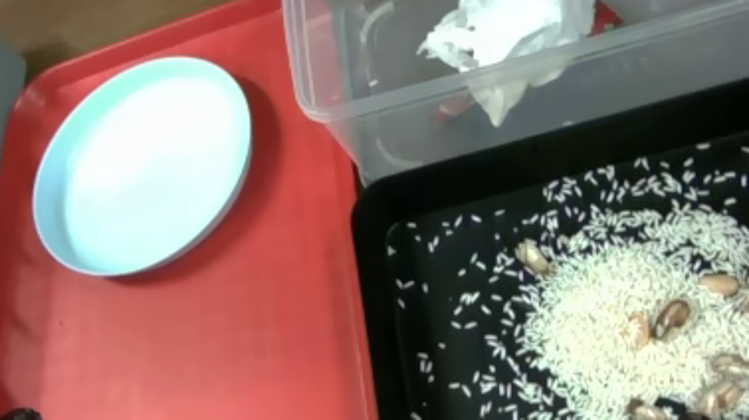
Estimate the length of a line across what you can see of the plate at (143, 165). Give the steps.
Actual span ≈ 18.2 cm
Edge pixels: (46, 245), (241, 90)
Span in pixels = √((241 - 46)² + (245 - 90)²) = 249 px
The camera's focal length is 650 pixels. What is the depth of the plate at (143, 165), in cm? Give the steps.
Distance = focal length × actual span / span in pixels = 650 × 18.2 / 249 = 47.5 cm
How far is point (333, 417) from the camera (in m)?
0.368
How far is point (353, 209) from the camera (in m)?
0.381
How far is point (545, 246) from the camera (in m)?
0.373
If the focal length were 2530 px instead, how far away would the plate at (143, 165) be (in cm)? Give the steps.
Distance = focal length × actual span / span in pixels = 2530 × 18.2 / 249 = 184.9 cm
